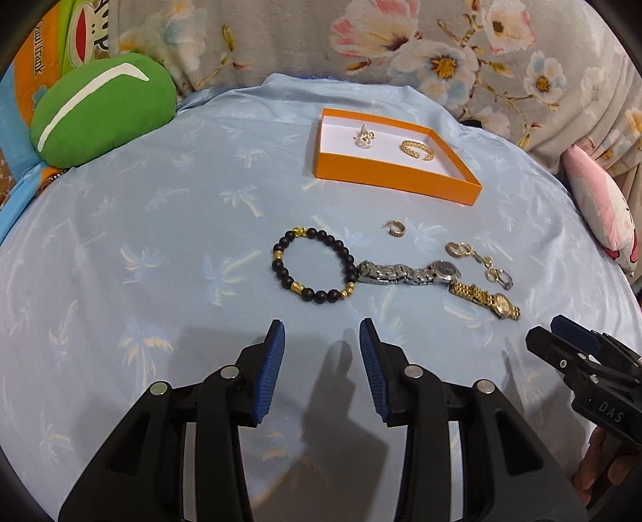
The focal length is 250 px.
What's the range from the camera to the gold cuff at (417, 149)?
36.7 cm

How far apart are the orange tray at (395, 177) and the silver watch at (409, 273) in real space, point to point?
13.2 cm

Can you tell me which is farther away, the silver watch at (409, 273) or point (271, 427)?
The silver watch at (409, 273)

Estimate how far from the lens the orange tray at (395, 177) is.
25.4 cm

